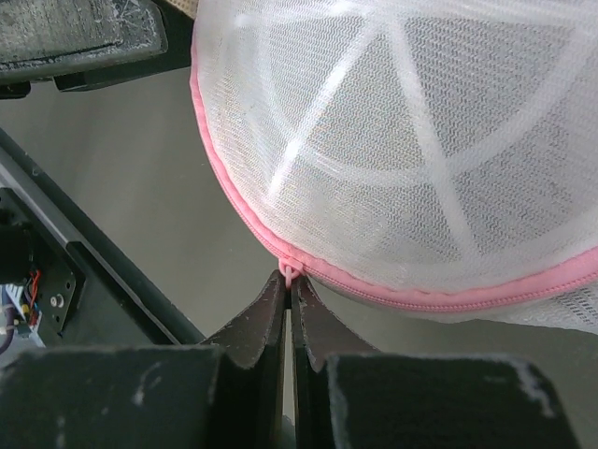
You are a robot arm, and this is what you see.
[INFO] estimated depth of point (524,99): 8.0 cm
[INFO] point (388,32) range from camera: 8.9 cm
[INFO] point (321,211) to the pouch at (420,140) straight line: 3.6 cm
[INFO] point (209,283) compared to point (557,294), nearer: Point (557,294)
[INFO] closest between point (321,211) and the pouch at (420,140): The pouch at (420,140)
